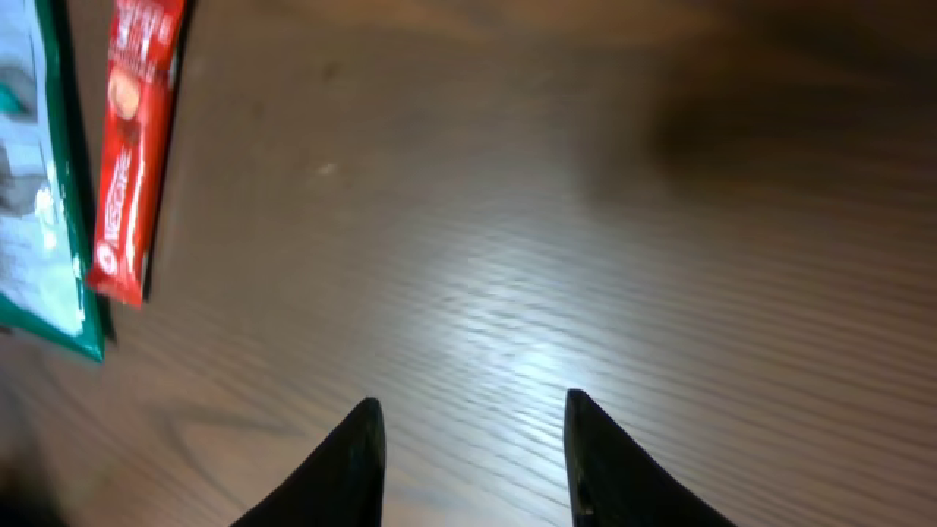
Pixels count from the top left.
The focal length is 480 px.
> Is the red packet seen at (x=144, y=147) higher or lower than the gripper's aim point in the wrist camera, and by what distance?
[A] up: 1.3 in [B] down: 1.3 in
A
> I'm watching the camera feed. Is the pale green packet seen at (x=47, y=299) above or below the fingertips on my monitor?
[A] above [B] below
A
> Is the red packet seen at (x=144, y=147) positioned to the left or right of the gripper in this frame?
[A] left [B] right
A
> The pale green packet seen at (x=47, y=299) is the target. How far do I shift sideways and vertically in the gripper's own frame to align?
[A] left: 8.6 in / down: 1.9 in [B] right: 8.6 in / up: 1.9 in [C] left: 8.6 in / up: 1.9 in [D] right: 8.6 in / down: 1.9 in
A
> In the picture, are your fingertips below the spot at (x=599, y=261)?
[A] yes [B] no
A
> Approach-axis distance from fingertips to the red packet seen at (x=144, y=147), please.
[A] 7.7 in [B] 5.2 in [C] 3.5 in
B
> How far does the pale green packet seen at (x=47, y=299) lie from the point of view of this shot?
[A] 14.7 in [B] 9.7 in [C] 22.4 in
B
